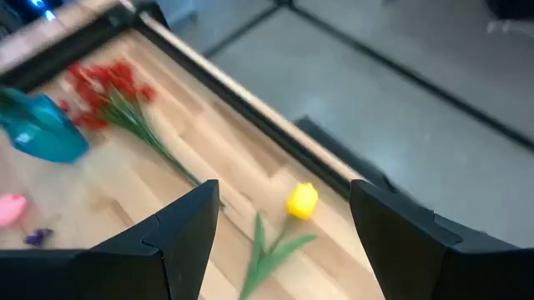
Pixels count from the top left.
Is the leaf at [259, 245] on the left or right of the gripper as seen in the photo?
I'm going with left.

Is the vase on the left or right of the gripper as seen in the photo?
I'm going with left.

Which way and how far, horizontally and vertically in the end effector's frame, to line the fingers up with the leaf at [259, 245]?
The gripper should go 1.9 centimeters left and 18.8 centimeters down.

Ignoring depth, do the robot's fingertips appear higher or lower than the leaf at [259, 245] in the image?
In the image, the robot's fingertips appear higher than the leaf at [259, 245].

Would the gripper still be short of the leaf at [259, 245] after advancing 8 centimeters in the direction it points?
Yep

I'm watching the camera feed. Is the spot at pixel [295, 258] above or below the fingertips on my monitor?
In the image, the spot at pixel [295, 258] is below the fingertips.

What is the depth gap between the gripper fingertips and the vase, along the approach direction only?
About 25.4 centimeters, forward only.

